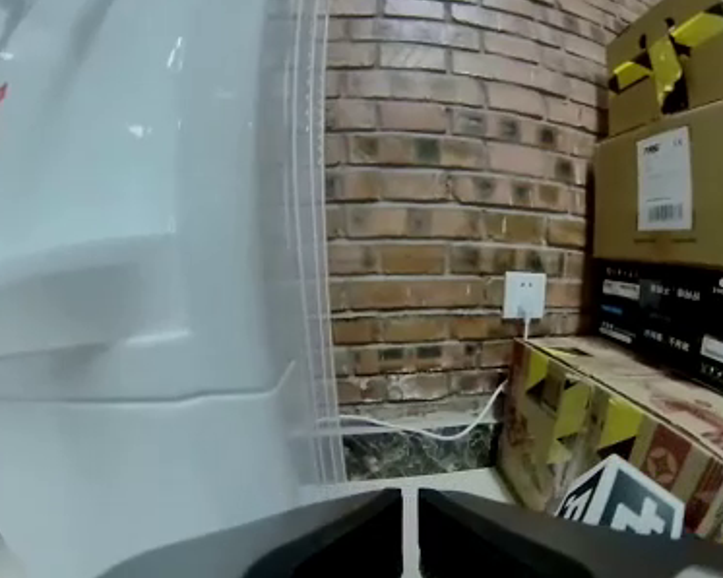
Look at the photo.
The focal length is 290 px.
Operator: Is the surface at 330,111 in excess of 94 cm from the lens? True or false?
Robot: false
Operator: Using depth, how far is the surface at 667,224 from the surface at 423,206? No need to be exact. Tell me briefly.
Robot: Looks like 39 cm.
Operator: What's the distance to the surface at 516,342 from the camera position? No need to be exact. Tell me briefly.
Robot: Approximately 48 cm.
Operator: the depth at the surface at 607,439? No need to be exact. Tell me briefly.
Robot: 23 cm.
